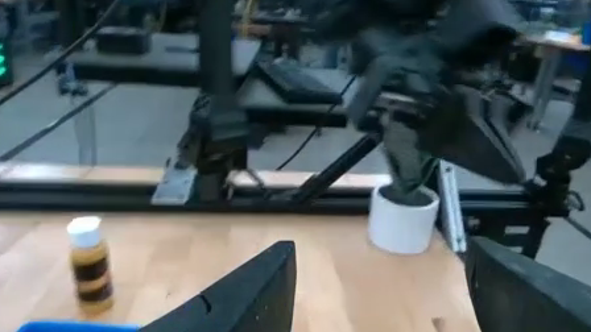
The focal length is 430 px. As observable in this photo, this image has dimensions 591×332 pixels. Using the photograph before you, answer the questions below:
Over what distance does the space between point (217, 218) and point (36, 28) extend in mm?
5617

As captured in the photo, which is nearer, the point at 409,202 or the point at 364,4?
the point at 364,4

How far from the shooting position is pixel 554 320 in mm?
65

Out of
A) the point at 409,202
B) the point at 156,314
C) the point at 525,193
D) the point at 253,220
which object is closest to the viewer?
the point at 156,314

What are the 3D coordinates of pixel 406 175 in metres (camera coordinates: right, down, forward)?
(0.153, 0.014, 0.573)

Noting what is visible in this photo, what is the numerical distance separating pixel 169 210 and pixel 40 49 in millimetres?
5527

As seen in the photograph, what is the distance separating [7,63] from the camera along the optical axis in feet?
14.240

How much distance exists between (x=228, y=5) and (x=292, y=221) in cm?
32.3

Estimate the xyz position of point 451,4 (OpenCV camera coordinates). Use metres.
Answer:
(0.128, -0.132, 0.340)

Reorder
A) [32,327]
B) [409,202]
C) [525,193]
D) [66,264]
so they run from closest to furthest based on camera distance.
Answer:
[32,327] → [66,264] → [409,202] → [525,193]

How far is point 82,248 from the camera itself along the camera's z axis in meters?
0.436

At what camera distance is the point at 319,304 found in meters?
0.489

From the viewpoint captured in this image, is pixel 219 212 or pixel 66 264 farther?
pixel 219 212

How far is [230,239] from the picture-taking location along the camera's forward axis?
61.4cm

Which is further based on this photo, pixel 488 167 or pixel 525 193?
pixel 525 193

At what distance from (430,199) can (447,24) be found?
335mm

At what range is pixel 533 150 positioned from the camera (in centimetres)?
371.3

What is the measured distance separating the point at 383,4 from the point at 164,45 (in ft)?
3.331

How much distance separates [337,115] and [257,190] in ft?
1.476

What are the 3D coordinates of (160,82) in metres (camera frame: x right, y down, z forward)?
(-0.329, -0.206, 1.098)

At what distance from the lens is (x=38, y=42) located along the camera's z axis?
5.295m

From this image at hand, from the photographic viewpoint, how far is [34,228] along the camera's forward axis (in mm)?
610

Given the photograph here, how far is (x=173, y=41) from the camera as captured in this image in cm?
130.1
